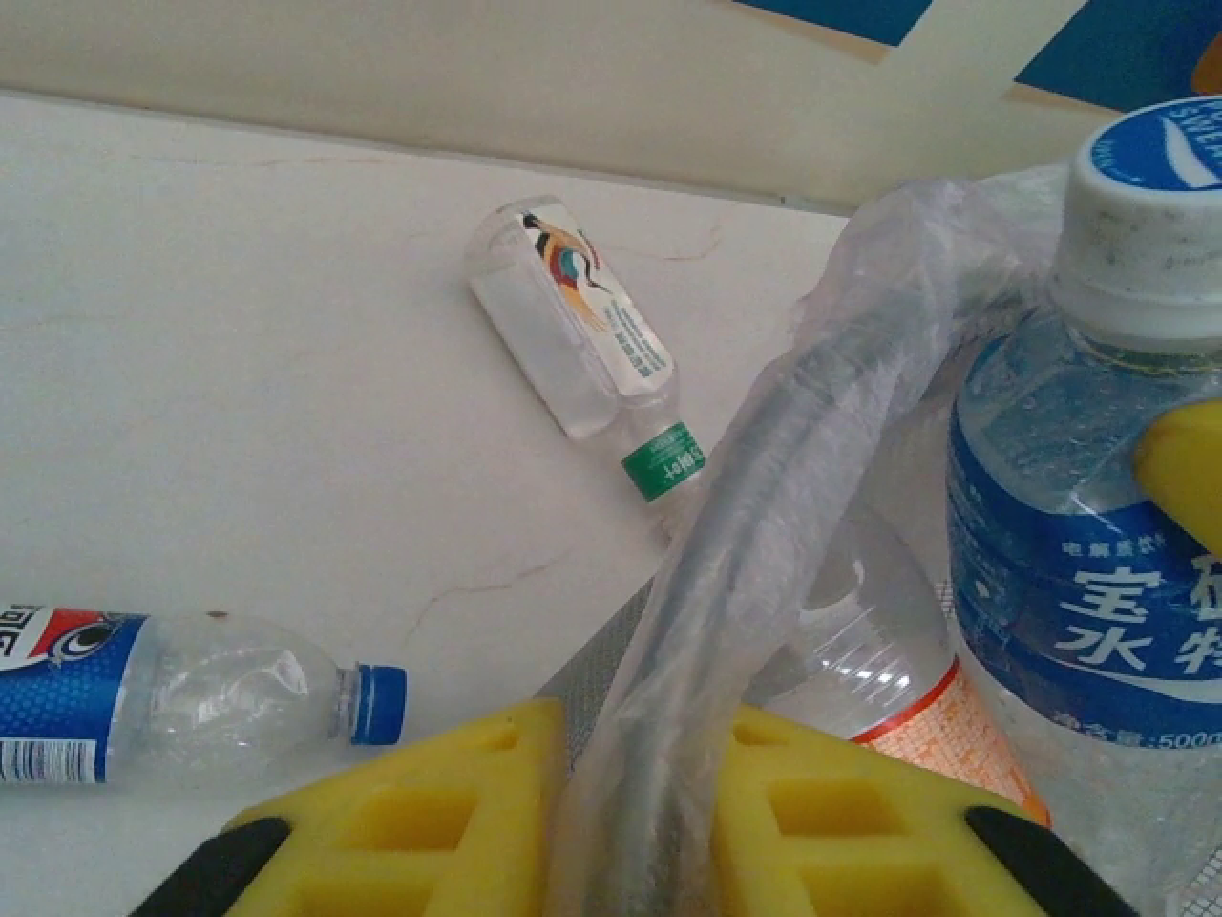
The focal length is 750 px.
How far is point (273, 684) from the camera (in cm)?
27.2
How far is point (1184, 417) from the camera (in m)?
0.107
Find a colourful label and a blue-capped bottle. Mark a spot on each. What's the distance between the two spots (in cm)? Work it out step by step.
Colourful label: at (62, 654), depth ≈ 24.3 cm
Blue-capped bottle: at (184, 702), depth ≈ 25.7 cm
Gap across the image ≈ 3.8 cm
Depth gap = 25.7 - 24.3 = 1.4 cm
Total distance = sqrt(gap across the image^2 + depth gap^2) = sqrt(3.8^2 + 1.4^2) = 4.0 cm
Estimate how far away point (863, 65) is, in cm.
54.1
